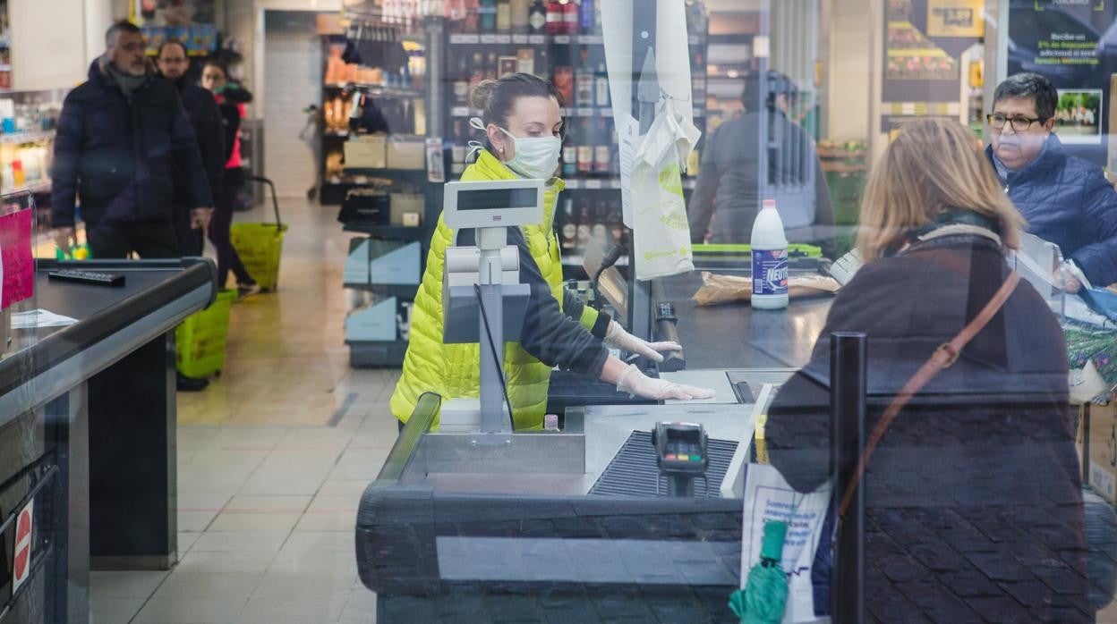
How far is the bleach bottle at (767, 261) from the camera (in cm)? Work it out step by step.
Edges: (769, 199), (770, 310)
True size ≈ 27.2 cm
Apparent size = √((770 − 769)² + (310 − 199)²) = 111 px
Focal length ≈ 1380 px
Depth = focal length × true size ÷ apparent size = 1380 × 27.2 ÷ 111 = 338.2 cm
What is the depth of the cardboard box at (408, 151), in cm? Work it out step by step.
Edges: (386, 154), (425, 154)
True size ≈ 16.5 cm
Apparent size = 425 − 386 = 39 px
Depth = focal length × true size ÷ apparent size = 1380 × 16.5 ÷ 39 = 583.8 cm
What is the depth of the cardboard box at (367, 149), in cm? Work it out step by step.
Edges: (343, 152), (386, 152)
True size ≈ 19.1 cm
Apparent size = 386 − 343 = 43 px
Depth = focal length × true size ÷ apparent size = 1380 × 19.1 ÷ 43 = 613.0 cm
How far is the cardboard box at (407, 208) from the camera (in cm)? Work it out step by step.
Edges: (389, 210), (424, 210)
True size ≈ 15.3 cm
Apparent size = 424 − 389 = 35 px
Depth = focal length × true size ÷ apparent size = 1380 × 15.3 ÷ 35 = 603.3 cm
